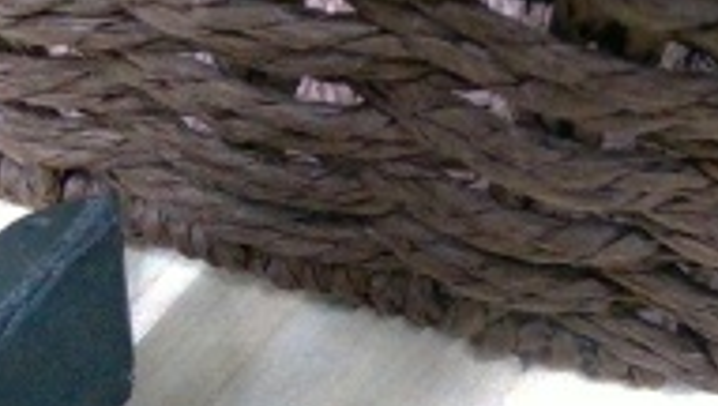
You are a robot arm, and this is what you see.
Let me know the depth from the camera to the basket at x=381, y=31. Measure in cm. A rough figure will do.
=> About 8 cm.
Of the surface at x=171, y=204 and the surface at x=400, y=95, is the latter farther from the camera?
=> No.
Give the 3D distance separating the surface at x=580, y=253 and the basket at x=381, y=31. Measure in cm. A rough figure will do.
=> approx 4 cm
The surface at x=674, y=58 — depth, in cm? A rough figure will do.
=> 7 cm or so.
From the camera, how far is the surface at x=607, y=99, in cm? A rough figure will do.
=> The surface at x=607, y=99 sits about 7 cm away.
